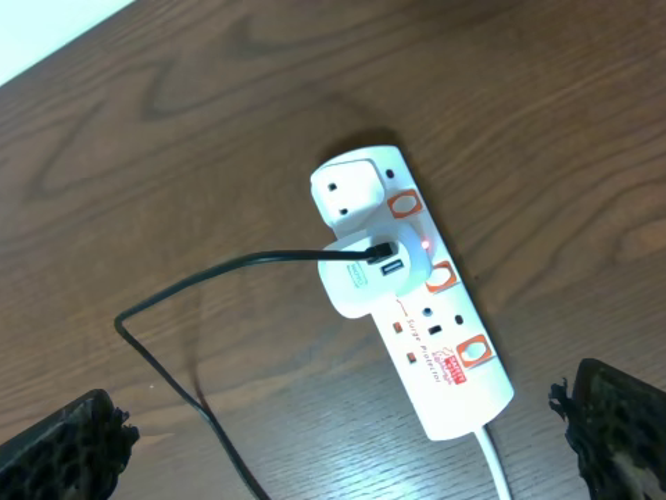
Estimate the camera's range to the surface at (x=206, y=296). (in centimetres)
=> 36.7
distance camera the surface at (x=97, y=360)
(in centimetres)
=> 38.9
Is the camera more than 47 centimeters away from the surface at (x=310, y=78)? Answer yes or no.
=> No
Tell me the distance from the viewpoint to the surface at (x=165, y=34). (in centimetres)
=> 37.7
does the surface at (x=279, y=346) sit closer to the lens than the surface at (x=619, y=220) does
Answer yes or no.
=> No
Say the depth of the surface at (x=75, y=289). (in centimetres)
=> 39.4
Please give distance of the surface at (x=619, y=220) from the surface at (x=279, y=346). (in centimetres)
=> 26.0
